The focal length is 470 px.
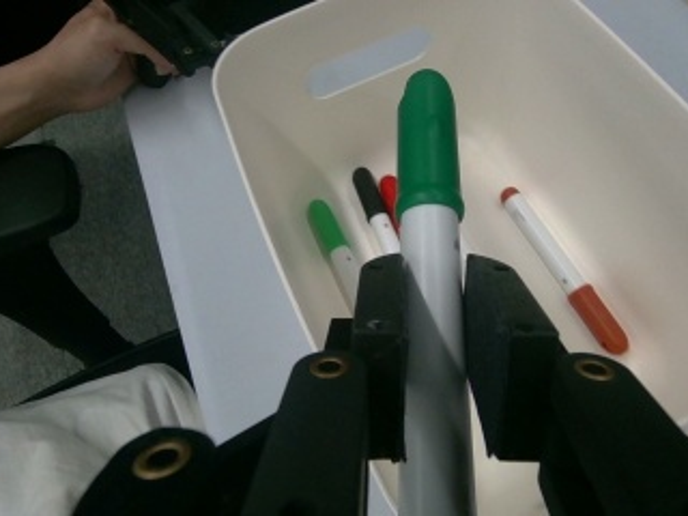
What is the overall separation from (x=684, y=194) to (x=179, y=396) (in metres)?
0.399

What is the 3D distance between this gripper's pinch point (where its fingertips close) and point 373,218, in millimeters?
225

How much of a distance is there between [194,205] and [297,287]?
22.2 centimetres

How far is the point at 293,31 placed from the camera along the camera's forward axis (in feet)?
0.829

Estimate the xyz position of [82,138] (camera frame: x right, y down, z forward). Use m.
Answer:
(-0.752, -0.346, 1.422)

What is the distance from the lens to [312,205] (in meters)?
0.344

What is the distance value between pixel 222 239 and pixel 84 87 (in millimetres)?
172

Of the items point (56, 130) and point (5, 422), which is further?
point (56, 130)

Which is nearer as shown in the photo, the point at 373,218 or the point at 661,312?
the point at 661,312

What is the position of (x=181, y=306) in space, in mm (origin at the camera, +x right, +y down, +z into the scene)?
(-117, 35, 351)

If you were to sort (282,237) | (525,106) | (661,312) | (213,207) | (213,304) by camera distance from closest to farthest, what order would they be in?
(282,237) < (661,312) < (525,106) < (213,304) < (213,207)

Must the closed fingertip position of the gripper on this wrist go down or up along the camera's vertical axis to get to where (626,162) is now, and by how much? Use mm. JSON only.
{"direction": "up", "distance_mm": 57}

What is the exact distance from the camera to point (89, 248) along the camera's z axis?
1.252 metres

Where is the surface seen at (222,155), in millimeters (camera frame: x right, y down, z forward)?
(-101, -86, 404)

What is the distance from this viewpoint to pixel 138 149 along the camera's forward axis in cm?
42.2

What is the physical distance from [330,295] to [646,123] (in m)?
0.201

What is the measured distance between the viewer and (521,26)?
0.263 metres

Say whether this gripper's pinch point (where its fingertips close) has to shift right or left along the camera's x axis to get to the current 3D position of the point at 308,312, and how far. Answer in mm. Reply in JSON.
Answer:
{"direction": "left", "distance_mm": 33}

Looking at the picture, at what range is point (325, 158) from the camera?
1.117ft

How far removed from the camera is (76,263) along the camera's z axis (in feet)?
4.053

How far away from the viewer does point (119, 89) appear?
426 mm

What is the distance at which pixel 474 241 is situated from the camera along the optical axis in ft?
1.071

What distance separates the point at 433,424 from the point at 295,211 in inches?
10.15

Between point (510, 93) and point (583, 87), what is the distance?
0.232 ft

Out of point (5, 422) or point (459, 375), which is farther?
point (5, 422)

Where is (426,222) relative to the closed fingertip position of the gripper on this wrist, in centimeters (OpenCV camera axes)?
(0.0, -1.5, -0.4)

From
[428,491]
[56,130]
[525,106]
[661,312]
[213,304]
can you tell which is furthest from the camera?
[56,130]
